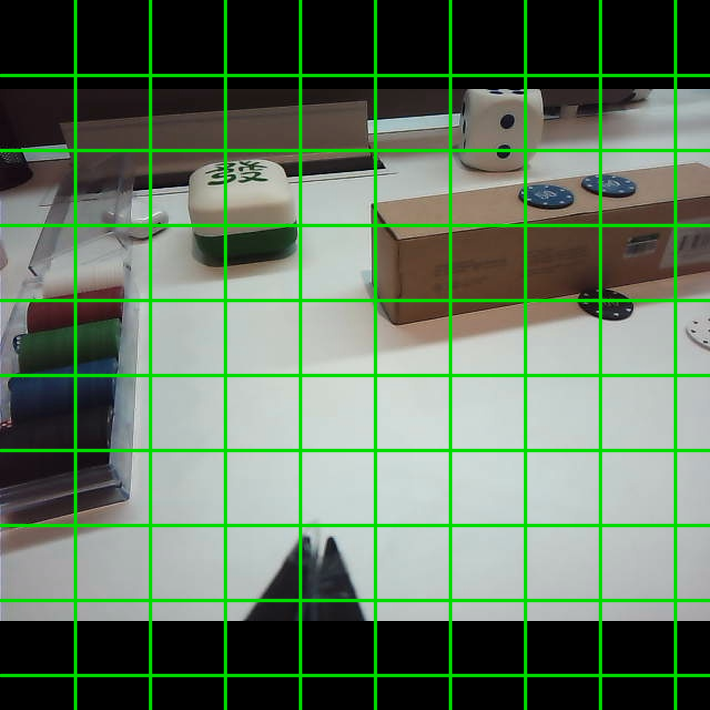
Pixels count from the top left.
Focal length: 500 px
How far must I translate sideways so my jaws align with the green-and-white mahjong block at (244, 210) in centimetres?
Estimate: 9.1 cm to the left.
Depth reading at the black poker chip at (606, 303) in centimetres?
Depth: 37.9 cm.
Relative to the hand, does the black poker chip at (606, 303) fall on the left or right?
The answer is right.
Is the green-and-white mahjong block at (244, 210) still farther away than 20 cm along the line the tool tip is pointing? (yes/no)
Yes
